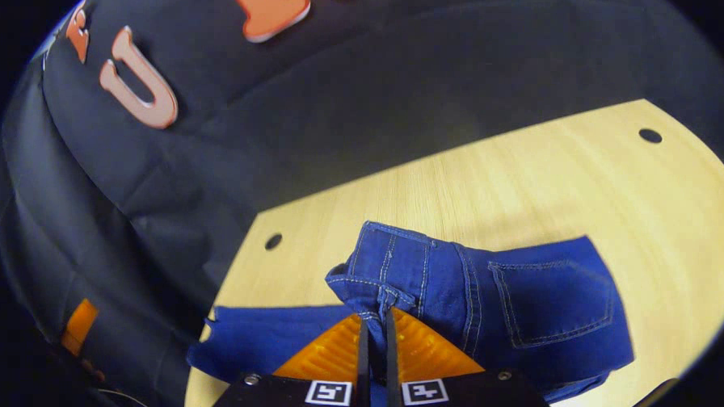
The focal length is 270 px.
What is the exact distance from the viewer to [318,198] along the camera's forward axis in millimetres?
589

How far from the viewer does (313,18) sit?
24.6 cm

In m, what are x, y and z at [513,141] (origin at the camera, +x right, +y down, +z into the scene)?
(0.276, -0.128, 0.401)

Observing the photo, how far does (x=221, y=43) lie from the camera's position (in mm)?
264

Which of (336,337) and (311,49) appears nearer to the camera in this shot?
(336,337)

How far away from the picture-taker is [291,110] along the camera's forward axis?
0.380 meters

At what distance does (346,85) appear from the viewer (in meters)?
0.340

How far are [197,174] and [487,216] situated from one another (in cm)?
59.6

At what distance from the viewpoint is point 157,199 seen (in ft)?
1.791

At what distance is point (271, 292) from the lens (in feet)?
1.332

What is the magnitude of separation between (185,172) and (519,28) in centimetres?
72.4

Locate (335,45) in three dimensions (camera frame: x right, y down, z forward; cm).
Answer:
(-3.7, -23.8, 28.3)

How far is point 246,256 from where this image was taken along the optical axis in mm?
552

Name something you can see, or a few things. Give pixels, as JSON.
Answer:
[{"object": "jeans", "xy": [490, 300]}]

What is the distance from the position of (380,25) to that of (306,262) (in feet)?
1.402

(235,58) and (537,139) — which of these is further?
(537,139)

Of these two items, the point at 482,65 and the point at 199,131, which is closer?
the point at 482,65

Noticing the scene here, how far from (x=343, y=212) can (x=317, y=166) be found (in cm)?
11.5
